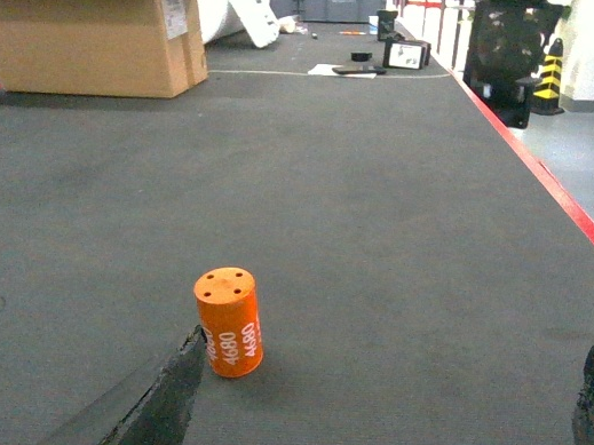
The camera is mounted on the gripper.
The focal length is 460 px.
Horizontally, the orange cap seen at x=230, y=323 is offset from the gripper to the left.
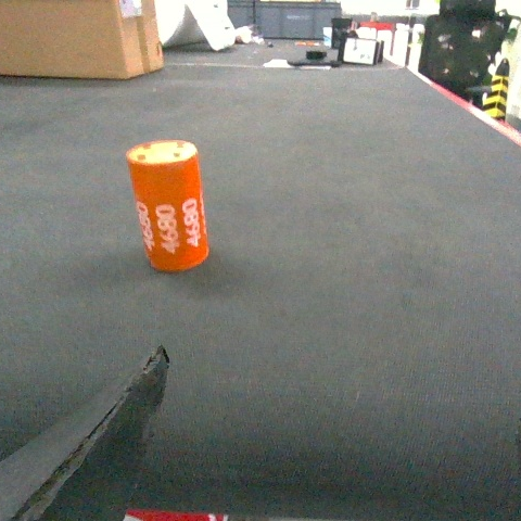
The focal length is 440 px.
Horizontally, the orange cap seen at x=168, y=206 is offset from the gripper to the left.
